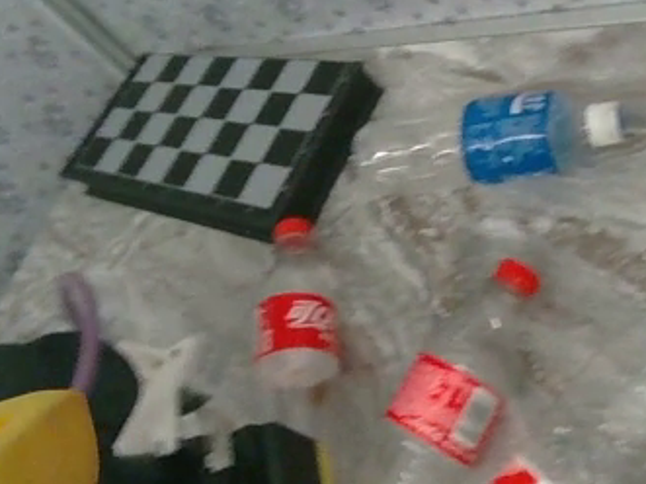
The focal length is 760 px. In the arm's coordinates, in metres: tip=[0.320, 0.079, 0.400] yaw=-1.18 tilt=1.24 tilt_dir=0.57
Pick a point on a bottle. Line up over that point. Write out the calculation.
Bottle: pixel (447, 408)
Where the gripper would land: below the image
Offset right in the image: about -0.130 m
Offset up in the image: about 0.153 m
Image right, in the arm's axes = (cos(yaw), sin(yaw)) = (cos(-1.18), sin(-1.18)) = (0.381, -0.925)
Image up, in the arm's axes = (-sin(yaw), cos(yaw)) = (0.925, 0.381)
Move = offset right * image right + offset up * image up = -0.130 * (0.381, -0.925) + 0.153 * (0.925, 0.381) = (0.092, 0.179) m
Target = tip + move = (0.320, 0.079) + (0.092, 0.179) = (0.412, 0.258) m
Distance to move = sqrt(0.092^2 + 0.179^2) = 0.201 m
Lined up to begin with (within 0.02 m)? 0.201 >= 0.02, so no
